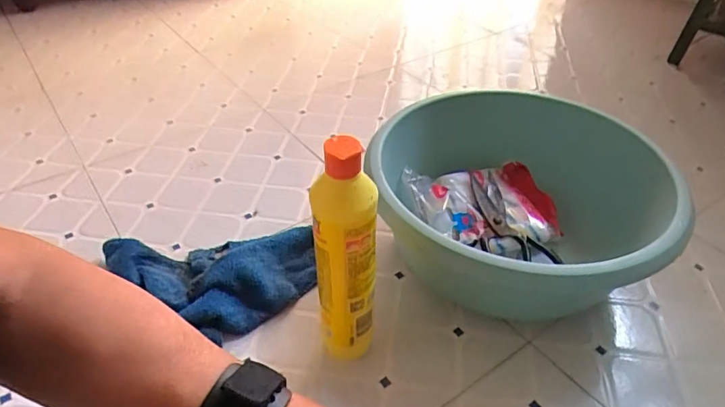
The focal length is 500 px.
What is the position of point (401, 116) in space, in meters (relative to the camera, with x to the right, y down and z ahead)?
(0.048, -0.108, 0.621)

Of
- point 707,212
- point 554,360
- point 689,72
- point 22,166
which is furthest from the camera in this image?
point 689,72

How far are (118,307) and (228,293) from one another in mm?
285

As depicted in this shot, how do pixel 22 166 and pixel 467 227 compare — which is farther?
pixel 22 166

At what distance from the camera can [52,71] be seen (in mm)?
1023

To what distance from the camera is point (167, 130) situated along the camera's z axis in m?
0.847

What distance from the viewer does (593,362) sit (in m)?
0.504

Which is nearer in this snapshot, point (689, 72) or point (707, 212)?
point (707, 212)

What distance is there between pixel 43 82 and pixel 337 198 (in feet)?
2.952

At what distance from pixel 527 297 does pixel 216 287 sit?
0.316 metres

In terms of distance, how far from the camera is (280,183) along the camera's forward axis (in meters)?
0.736

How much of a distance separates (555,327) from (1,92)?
40.84 inches

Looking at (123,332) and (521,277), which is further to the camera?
(521,277)

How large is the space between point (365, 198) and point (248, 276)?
0.747ft

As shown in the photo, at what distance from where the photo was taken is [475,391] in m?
0.480

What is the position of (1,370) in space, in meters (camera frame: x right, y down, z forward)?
(-0.177, 0.082, 0.245)

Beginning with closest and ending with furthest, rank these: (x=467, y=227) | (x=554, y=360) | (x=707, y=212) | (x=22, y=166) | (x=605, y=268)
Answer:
(x=605, y=268)
(x=554, y=360)
(x=467, y=227)
(x=707, y=212)
(x=22, y=166)

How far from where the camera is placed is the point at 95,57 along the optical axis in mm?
1074

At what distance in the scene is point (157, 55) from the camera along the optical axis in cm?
109.2

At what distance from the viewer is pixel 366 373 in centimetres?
49.4

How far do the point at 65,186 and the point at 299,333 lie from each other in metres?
0.435

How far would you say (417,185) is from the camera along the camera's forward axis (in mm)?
626

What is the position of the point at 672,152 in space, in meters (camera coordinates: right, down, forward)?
(0.495, -0.081, 0.796)
